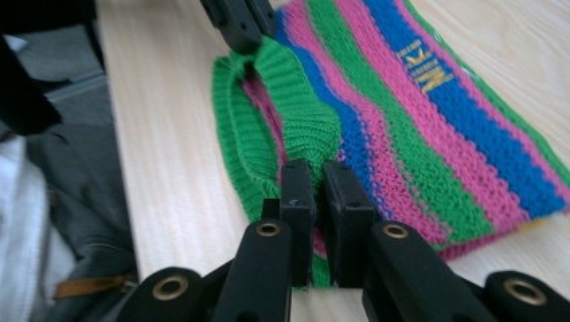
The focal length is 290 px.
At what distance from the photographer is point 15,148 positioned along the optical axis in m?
0.26

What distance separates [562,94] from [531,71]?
0.02 m

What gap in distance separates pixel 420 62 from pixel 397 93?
2.2 cm

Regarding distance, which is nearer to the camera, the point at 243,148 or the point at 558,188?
the point at 558,188

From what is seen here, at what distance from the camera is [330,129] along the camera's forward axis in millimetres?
107

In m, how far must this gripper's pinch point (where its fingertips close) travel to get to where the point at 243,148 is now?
0.03

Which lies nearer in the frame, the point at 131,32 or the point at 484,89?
the point at 484,89

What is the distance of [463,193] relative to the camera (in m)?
0.09

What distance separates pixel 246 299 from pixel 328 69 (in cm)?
13.1

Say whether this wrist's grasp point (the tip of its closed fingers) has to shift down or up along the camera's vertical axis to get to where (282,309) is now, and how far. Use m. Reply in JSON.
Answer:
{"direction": "down", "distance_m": 0.018}

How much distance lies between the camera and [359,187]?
0.269 ft

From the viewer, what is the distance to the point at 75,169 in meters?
0.26

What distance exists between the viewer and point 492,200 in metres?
0.09

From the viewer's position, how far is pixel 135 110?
0.606 feet

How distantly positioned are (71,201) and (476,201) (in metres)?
0.28

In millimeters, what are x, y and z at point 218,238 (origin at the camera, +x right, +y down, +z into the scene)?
(-31, 37, 139)

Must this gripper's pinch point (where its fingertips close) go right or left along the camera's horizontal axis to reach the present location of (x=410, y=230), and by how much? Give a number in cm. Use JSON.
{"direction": "right", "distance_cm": 2.0}

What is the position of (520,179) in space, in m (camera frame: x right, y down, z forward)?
(0.074, 0.006, 0.091)

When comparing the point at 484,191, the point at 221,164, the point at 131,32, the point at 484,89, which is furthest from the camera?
the point at 131,32

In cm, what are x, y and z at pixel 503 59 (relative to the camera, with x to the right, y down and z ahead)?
(13.0, -6.0, 17.2)

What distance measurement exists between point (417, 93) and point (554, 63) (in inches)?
4.21

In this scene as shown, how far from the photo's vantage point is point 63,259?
217 millimetres

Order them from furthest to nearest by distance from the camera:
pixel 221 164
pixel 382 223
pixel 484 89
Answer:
pixel 221 164, pixel 484 89, pixel 382 223

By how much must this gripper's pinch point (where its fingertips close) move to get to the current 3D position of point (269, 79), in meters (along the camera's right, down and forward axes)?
(-0.016, -0.044, 0.024)

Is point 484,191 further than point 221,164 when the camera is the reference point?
No

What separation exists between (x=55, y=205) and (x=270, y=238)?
25.4cm

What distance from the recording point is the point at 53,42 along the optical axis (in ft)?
3.92
